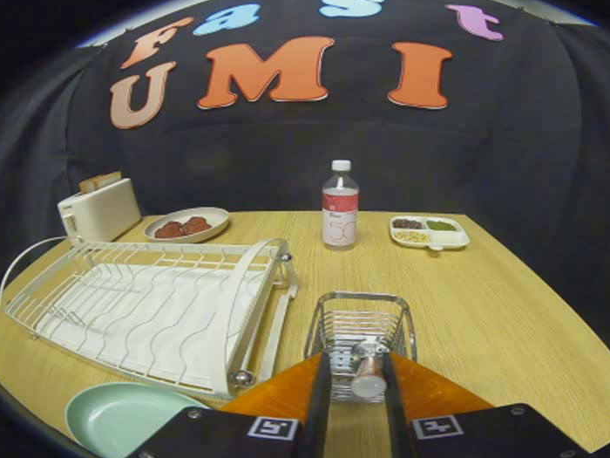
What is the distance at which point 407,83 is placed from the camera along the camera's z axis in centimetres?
62.5

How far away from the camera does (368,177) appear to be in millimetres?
758

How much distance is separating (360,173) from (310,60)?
38.8 cm

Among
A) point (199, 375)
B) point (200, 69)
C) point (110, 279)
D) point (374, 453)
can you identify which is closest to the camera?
point (374, 453)

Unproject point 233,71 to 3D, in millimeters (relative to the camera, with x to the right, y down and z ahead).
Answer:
(-212, -500, 656)

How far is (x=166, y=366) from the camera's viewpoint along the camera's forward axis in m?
0.254

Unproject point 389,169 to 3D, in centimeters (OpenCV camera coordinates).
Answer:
(22.3, -19.0, 74.1)

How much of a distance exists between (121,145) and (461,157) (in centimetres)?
106.3

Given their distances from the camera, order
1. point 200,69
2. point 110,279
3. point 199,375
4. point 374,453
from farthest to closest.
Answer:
point 200,69 > point 110,279 > point 199,375 > point 374,453

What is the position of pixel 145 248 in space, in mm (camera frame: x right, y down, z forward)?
(-269, 28, 423)

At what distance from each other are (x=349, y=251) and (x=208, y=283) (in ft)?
0.816

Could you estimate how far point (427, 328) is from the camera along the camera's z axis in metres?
0.306

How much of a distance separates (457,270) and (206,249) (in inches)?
15.82

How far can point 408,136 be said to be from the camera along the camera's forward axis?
692 millimetres

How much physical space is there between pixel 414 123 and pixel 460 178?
226 mm

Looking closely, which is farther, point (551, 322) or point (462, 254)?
point (462, 254)

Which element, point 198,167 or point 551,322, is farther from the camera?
point 198,167

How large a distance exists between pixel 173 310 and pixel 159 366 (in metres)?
0.108

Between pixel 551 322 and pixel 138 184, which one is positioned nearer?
pixel 551 322

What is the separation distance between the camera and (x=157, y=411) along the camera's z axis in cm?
18.1

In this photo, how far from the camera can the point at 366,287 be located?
0.401 metres

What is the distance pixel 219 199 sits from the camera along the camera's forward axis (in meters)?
0.829

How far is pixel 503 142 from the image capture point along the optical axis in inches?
25.48
